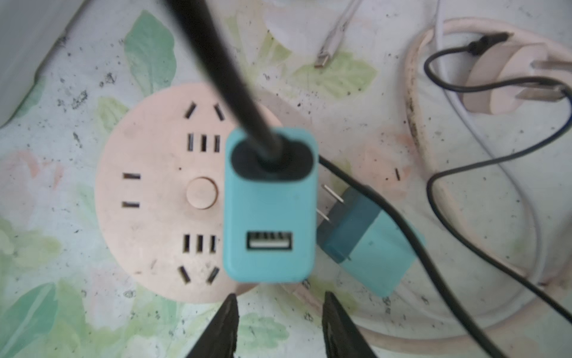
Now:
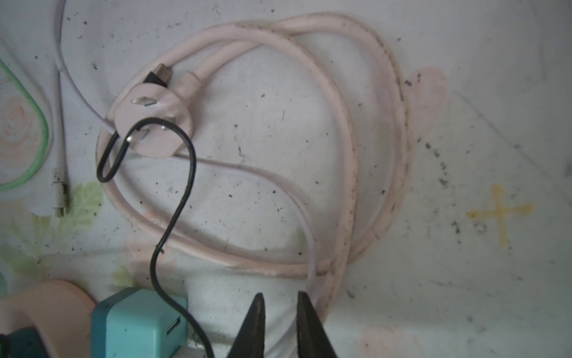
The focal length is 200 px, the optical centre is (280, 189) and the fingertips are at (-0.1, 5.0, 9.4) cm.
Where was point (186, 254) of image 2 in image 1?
[418, 196]
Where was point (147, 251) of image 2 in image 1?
[383, 167]
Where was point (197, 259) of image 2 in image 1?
[427, 213]
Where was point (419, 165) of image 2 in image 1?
out of view
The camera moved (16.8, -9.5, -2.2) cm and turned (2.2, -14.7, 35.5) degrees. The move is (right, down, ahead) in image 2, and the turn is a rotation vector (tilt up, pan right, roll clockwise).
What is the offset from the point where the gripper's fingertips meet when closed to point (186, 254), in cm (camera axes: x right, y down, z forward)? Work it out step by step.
Same point in image 1: (418, 196)
Lens distortion: small
With the camera's turn undone = (418, 196) rotated by (-2.2, 14.7, -35.5) degrees = (481, 87)
Shift in x = 481 - 186 = 295 px
Pixels from centre = 481 - 280 = 201 px
Depth = (focal length × move right - pixels from centre × move ahead) / shift = (200 × 16.8 - 201 × (-2.2)) / 295 = (3360 - (-442.2)) / 295 = 3802.2 / 295 = 12.9 cm
Right of the camera ≈ -6.1 cm
Down from the camera ≈ 3.9 cm
From the fingertips = (right, down, depth) - fingertips = (-6.1, 3.9, 12.9) - (-0.1, 5.0, 9.4) = (-6.0, -1.1, 3.5) cm
If I closed now, would that point be between the fingertips? no
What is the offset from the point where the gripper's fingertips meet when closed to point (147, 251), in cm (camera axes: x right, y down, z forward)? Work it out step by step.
Same point in image 1: (383, 167)
Lens distortion: small
With the camera's turn undone = (383, 167) rotated by (-2.2, 14.7, -35.5) degrees = (417, 90)
Shift in x = 417 - 147 = 270 px
Pixels from centre = 417 - 280 = 137 px
Depth = (focal length × move right - pixels from centre × move ahead) / shift = (200 × 16.8 - 137 × (-2.2)) / 270 = (3360 - (-301.4)) / 270 = 3661.4 / 270 = 13.6 cm
Right of the camera ≈ -9.0 cm
Down from the camera ≈ 3.9 cm
From the fingertips = (right, down, depth) - fingertips = (-9.0, 3.9, 13.6) - (-0.1, 5.0, 9.4) = (-8.9, -1.1, 4.2) cm
If I closed now, would that point be between the fingertips? no
